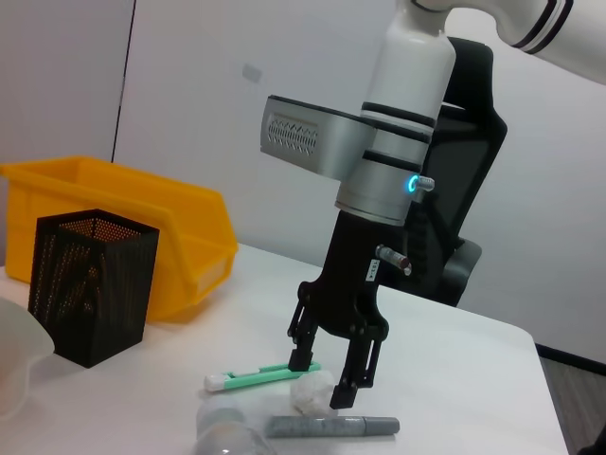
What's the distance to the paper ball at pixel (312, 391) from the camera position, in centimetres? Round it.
In this image, the depth of the paper ball at pixel (312, 391) is roughly 46 cm.
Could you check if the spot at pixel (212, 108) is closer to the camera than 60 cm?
No.
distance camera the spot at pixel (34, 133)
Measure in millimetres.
In camera coordinates, the spot at pixel (34, 133) has a depth of 712 mm.
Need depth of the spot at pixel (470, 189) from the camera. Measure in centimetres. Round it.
Seen from the camera, the spot at pixel (470, 189) lies at a depth of 164 cm.
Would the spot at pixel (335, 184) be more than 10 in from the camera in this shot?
Yes.
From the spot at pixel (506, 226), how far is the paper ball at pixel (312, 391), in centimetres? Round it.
The paper ball at pixel (312, 391) lies at a distance from the spot at pixel (506, 226) of about 211 cm.
